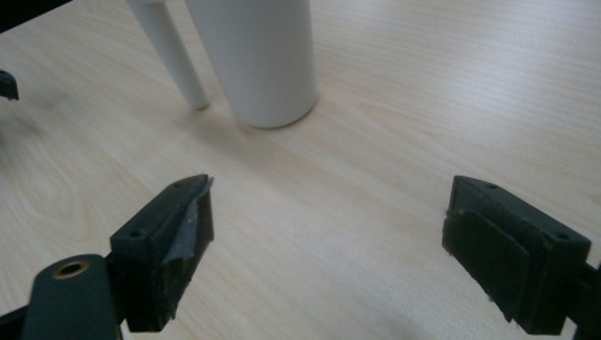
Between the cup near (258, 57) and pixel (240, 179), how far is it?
~79 mm
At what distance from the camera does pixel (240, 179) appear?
~208 mm
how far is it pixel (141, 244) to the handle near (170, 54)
~192 mm
